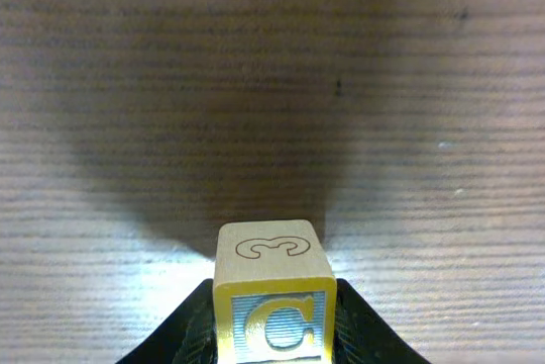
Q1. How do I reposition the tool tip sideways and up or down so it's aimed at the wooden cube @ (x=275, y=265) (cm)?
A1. 0.2 cm to the right, 1.9 cm up

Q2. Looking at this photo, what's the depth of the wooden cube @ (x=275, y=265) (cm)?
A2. 8.0 cm

